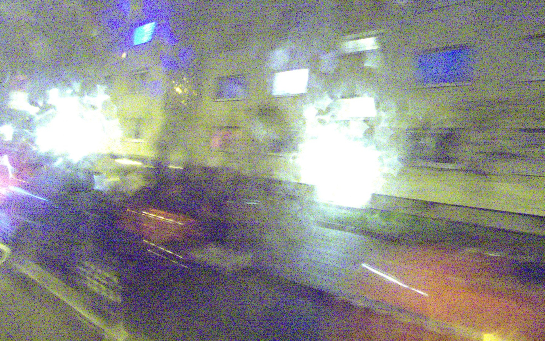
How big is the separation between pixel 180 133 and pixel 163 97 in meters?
2.09

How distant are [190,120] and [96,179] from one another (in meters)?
14.1

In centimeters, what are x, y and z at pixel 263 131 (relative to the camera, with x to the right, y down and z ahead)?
(-54, -224, 1419)

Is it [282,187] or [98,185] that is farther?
[282,187]

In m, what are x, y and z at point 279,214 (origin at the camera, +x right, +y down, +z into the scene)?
(0.18, 1.09, 8.76)

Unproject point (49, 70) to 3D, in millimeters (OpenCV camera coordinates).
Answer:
(-19934, -9211, 24886)

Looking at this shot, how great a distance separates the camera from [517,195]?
8.64 m

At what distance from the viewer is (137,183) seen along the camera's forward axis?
8.39ft

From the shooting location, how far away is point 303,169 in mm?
12868

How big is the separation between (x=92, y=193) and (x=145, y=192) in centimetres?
110

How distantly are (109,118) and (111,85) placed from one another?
2.60 meters

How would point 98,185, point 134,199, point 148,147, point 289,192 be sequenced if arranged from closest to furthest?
point 134,199
point 98,185
point 289,192
point 148,147

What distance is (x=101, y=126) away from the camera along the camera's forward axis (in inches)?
762

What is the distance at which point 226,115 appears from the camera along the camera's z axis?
51.8 feet

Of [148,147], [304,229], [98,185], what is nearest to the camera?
[98,185]

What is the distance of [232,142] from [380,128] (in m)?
6.82

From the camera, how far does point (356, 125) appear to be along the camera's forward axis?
11.9 m

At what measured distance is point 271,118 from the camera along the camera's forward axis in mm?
13916

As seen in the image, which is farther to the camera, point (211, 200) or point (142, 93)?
point (142, 93)

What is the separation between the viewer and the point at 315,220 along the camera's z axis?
8207mm

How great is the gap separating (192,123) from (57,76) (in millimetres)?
16027

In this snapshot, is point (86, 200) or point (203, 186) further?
point (203, 186)

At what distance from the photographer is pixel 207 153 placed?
54.3 ft
